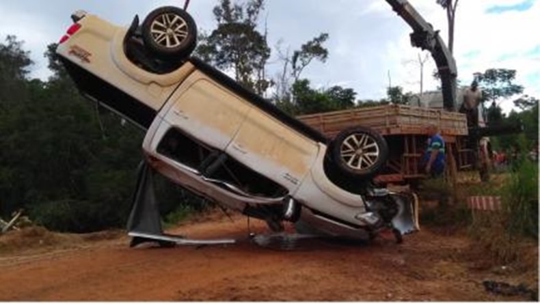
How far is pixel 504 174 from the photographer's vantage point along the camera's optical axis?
9.14 meters

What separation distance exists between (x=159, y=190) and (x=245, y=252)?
13.7 meters

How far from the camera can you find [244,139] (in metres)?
8.34

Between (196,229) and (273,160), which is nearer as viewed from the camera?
(273,160)

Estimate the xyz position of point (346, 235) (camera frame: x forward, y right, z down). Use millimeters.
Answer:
(9250, 1021, 1117)

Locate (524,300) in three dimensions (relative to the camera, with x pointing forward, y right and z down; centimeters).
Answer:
(627, 231, 135)

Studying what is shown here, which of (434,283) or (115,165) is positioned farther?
(115,165)

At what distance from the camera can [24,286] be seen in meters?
7.54

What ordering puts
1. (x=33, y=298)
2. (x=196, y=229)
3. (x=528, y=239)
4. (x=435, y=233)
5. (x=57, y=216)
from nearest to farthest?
(x=33, y=298) → (x=528, y=239) → (x=435, y=233) → (x=196, y=229) → (x=57, y=216)

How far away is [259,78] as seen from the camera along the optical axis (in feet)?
103

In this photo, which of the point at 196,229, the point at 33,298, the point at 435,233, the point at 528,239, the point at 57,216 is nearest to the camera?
the point at 33,298

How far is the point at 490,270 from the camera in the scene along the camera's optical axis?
25.6 ft

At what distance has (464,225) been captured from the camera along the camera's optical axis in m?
10.7

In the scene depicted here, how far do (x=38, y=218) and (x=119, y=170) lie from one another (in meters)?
4.17

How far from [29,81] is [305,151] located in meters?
43.6

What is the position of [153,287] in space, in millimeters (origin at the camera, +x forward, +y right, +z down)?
(6898, -1164, 1352)

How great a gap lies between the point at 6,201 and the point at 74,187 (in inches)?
180

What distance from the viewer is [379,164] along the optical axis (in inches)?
334

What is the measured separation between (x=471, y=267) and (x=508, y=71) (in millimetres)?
44523

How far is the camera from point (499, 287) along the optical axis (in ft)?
22.0

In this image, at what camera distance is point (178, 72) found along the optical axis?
27.8 feet

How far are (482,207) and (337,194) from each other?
229cm

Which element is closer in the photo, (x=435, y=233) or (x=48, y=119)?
(x=435, y=233)
